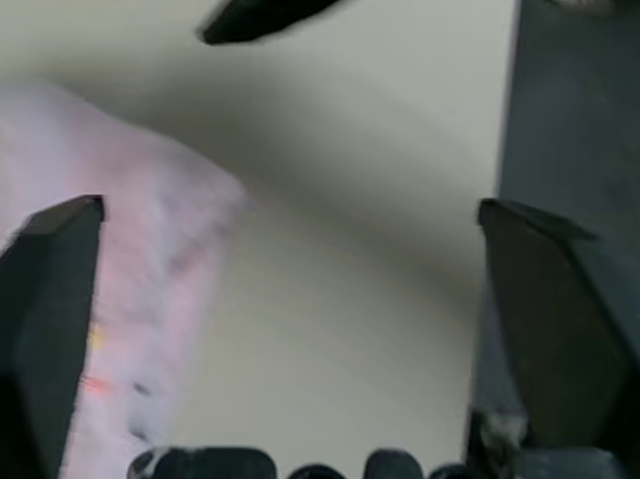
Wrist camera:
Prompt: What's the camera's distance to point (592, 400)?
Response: 9.3 centimetres

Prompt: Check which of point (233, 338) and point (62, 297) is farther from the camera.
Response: Point (233, 338)

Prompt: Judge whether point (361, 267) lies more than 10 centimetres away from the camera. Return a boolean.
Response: True

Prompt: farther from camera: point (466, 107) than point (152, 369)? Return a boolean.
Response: True

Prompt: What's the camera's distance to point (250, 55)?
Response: 34.4 centimetres

